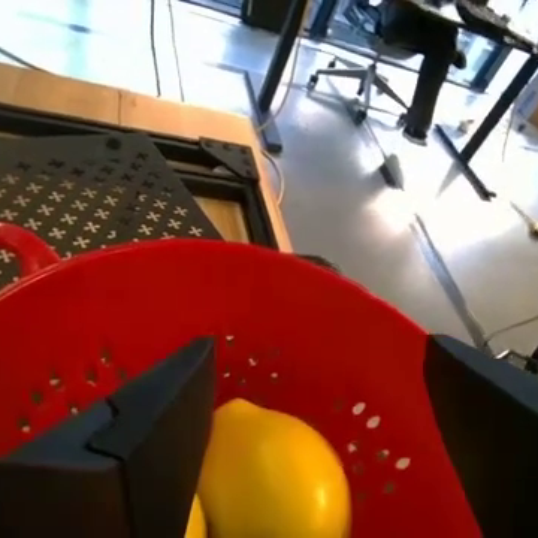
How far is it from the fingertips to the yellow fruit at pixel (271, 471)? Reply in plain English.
3.9 centimetres from the fingertips.

